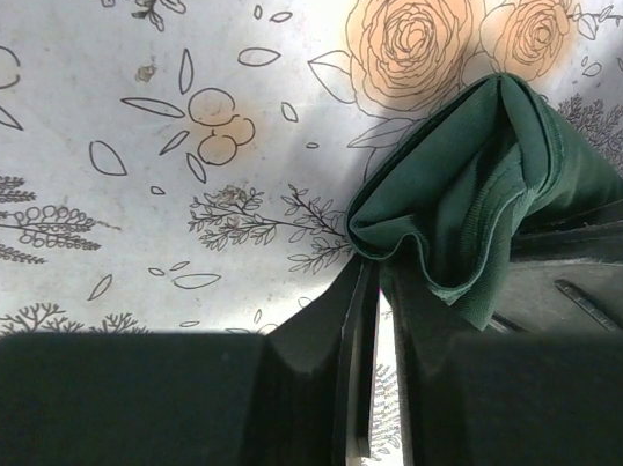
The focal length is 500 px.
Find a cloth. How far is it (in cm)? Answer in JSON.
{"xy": [496, 162], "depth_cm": 13.5}
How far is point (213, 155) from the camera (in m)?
0.109
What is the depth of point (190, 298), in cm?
12.5
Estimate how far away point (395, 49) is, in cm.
12.0
